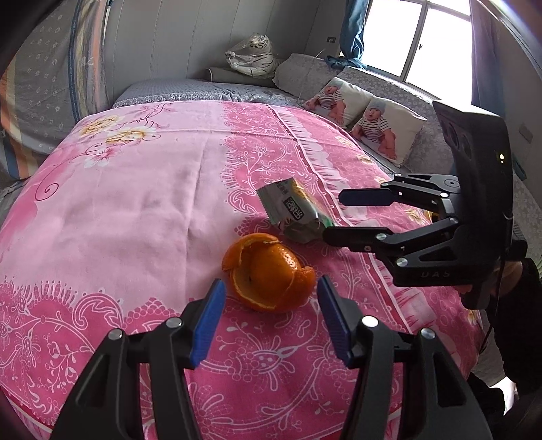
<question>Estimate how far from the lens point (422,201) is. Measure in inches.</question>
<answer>The depth is 6.0 in.</answer>
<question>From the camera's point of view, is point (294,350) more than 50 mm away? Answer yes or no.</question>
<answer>yes</answer>
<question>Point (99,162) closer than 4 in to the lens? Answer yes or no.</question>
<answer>no</answer>
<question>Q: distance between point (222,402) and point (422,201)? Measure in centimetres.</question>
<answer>They're about 21.8 cm apart.</answer>
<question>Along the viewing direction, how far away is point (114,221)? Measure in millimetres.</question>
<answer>Close to 159 mm.</answer>
